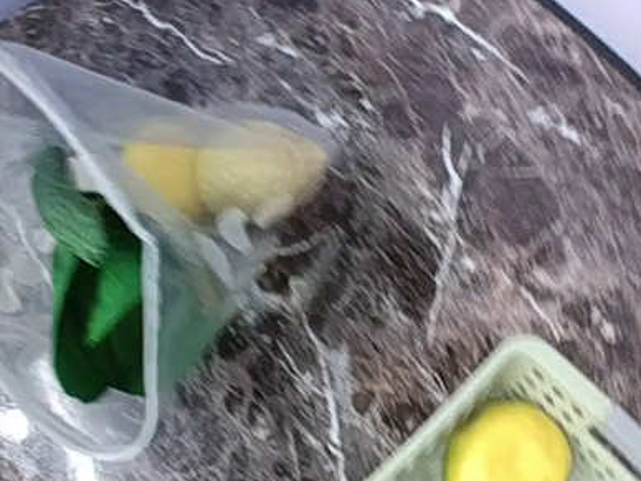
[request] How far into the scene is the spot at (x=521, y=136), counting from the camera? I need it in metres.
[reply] 0.419
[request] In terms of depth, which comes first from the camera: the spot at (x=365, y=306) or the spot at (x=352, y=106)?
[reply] spot at (x=365, y=306)
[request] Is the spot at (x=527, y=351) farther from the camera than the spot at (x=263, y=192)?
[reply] No.
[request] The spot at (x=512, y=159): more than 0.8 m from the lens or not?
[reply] No.
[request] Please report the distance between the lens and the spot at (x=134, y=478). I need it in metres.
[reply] 0.343
